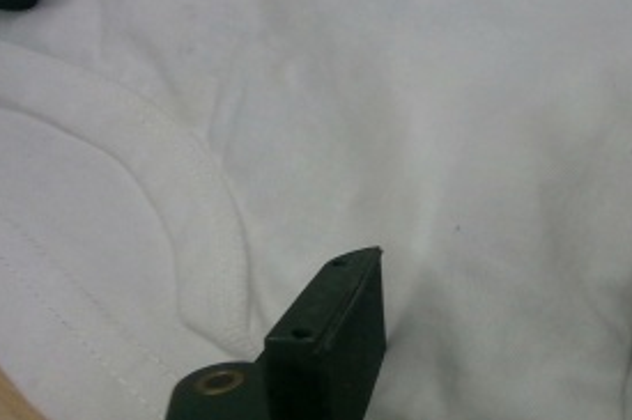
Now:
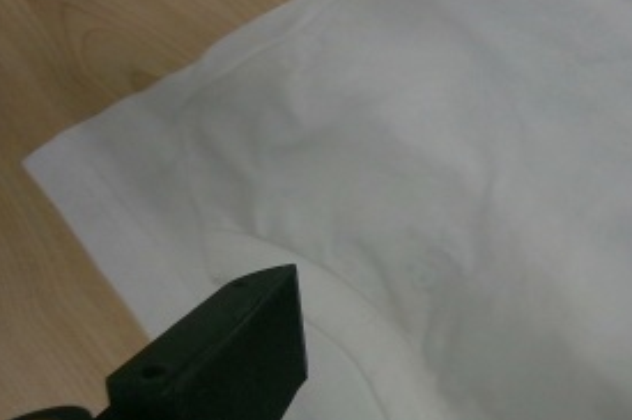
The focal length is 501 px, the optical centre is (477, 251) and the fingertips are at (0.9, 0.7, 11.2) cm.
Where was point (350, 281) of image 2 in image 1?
[124, 82]
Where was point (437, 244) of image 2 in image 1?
[221, 20]
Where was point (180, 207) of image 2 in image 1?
out of view
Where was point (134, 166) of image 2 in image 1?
out of view
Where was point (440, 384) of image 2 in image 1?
[225, 162]
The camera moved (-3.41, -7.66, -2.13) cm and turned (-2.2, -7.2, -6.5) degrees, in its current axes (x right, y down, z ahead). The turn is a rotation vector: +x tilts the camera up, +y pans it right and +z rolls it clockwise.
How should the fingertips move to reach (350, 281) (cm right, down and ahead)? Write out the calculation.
Match in image 1: (124, 82)
Lens distortion: small
Without the rotation = (124, 82) rotated by (2.2, 7.2, 6.5) degrees = (227, 40)
Parallax in y = 40 - 281 = -241 px
Pixels from centre = 40 - 251 = -211 px
Depth = (focal length * move down - pixels from centre * move ahead) / parallax = (501 * (-7.66) - (-211) * (-2.13)) / (-241) = (-3837.66 - 449.43) / (-241) = -4287.09 / (-241) = 17.8 cm
Right of the camera = (x - centre x) * depth / focal length = (350 - 477) * 17.8 / 501 = -4.5 cm
Down from the camera = (y - centre y) * depth / focal length = (281 - 251) * 17.8 / 501 = 1.1 cm
Offset = (right, down, depth) - fingertips = (-4.5, 1.1, 17.8) - (0.9, 0.7, 11.2) = (-5.4, 0.4, 6.6) cm
Between the fingers? no
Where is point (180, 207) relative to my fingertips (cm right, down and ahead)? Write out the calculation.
Match in image 1: out of view, so can't triangulate
Estimated depth ~ 19.4 cm
Right of the camera = (x - centre x) * depth / focal length = (180 - 477) * 19.4 / 501 = -11.5 cm
Down from the camera = (y - centre y) * depth / focal length = (207 - 251) * 19.4 / 501 = -1.7 cm
Offset = (right, down, depth) - fingertips = (-11.5, -1.7, 19.4) - (0.9, 0.7, 11.2) = (-12.4, -2.4, 8.2) cm
Between the fingers? no
